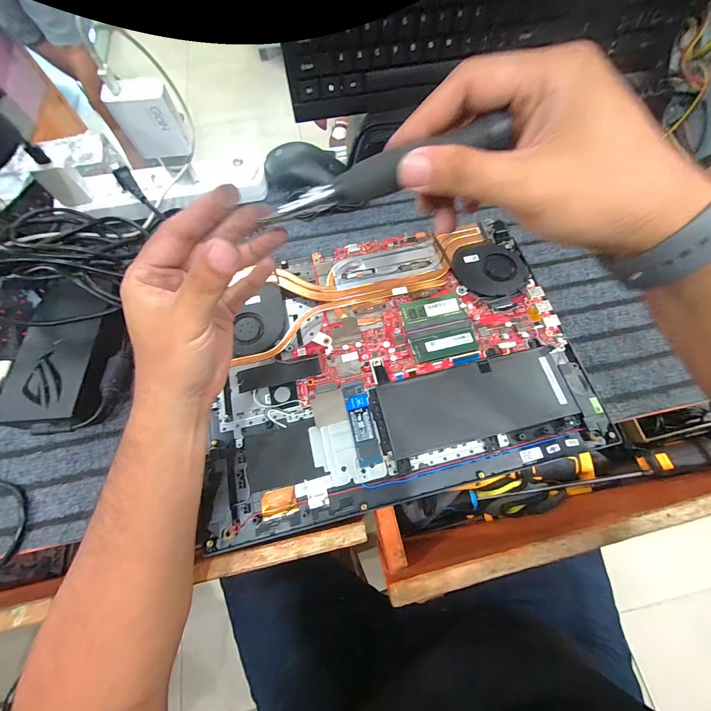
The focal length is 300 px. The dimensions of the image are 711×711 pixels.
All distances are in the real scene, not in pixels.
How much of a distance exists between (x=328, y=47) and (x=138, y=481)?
42.3 centimetres

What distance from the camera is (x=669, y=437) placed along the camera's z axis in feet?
1.286

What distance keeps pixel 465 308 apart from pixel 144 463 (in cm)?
32.1

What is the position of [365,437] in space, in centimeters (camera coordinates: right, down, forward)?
(1.0, 7.8, 28.8)

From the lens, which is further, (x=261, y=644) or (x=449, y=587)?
(x=261, y=644)

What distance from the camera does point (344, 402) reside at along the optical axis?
0.300 meters

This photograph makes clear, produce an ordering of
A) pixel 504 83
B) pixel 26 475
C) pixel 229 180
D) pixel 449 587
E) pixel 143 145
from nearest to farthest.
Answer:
pixel 504 83, pixel 449 587, pixel 26 475, pixel 143 145, pixel 229 180

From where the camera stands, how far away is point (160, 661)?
22.4cm

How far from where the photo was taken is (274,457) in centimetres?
29.1

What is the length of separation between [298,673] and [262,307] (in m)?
0.455

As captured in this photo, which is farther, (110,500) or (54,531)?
(54,531)

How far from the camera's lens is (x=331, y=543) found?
27.6 cm

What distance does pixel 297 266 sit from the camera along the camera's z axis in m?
0.372

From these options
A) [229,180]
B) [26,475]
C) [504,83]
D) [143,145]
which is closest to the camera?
[504,83]

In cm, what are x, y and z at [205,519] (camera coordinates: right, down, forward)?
(-13.1, 14.3, 26.4)

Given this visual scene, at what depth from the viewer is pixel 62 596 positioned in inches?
7.92

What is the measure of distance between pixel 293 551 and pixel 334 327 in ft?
0.717

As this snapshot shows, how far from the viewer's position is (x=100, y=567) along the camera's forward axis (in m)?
0.198

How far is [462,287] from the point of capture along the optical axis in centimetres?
35.1

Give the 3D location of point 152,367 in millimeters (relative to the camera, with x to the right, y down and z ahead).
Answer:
(-131, 8, 195)

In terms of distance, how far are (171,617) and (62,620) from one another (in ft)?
0.215

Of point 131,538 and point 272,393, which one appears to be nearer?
point 131,538

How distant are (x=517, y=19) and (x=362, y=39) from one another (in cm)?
16.4
